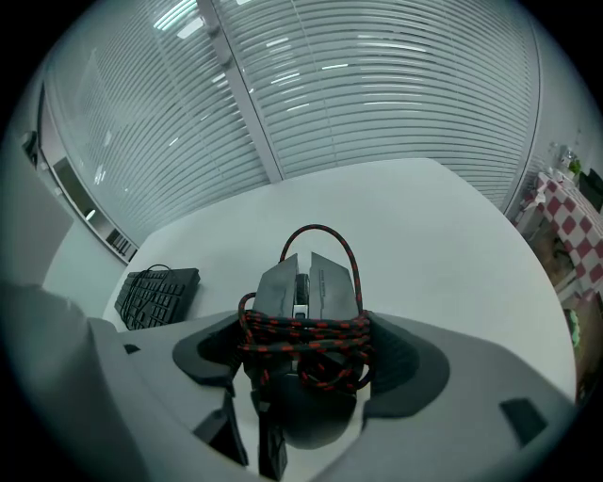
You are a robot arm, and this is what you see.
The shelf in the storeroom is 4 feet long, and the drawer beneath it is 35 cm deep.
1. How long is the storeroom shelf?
The storeroom shelf is 4 feet long.
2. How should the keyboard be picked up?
Grip its edges, keeping its cable clear.
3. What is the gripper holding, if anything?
It is holding a computer mouse with its cord wrapped around it.
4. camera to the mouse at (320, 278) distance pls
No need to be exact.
approx. 10 cm
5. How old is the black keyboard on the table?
I can't tell the keyboard's age from this photo.
